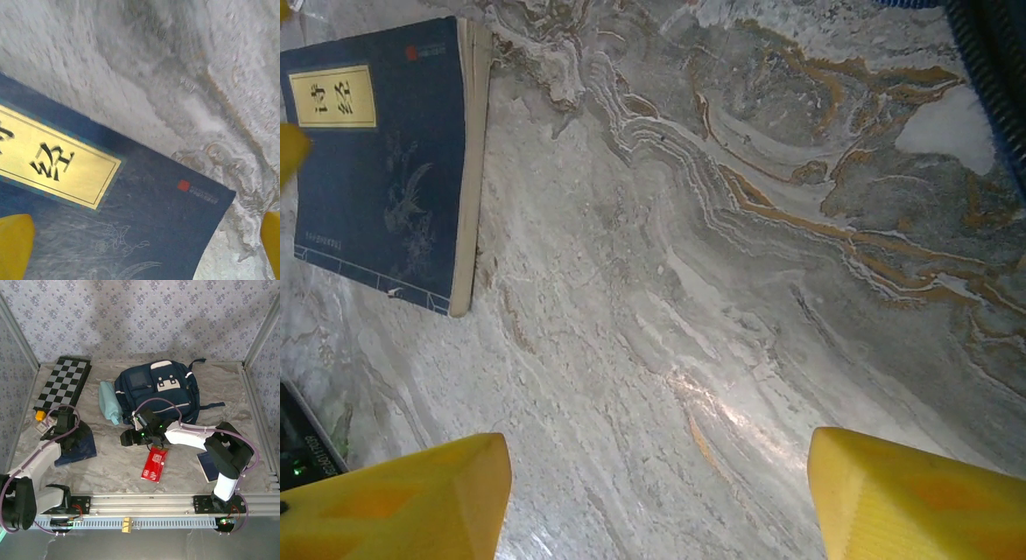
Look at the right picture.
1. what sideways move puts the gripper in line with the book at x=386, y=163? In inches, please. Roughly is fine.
6 inches left
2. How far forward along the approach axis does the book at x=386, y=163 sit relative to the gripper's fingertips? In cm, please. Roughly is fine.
17 centimetres
